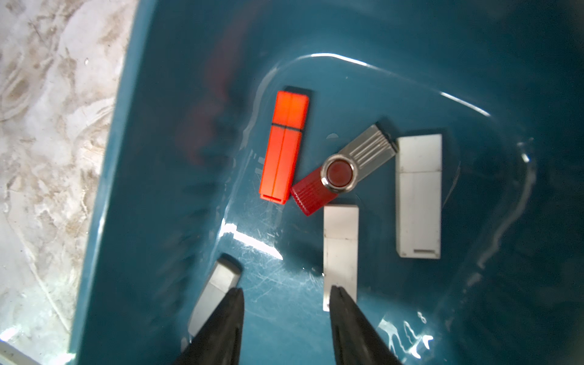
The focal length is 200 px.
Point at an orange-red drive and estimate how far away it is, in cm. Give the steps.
Pixel: (283, 148)
Endpoints: (268, 144), (299, 150)
Size in pixels = sqrt((299 - 268)^2 + (150 - 144)^2) = 32 px
Real size ≈ 1.7 cm
Depth = focal length * real size / size in pixels = 200 * 1.7 / 32 = 10.6 cm
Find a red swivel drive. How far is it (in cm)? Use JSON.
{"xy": [341, 171], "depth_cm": 10.1}
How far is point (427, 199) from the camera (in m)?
0.096
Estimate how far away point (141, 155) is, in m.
0.070
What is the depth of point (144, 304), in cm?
10.0
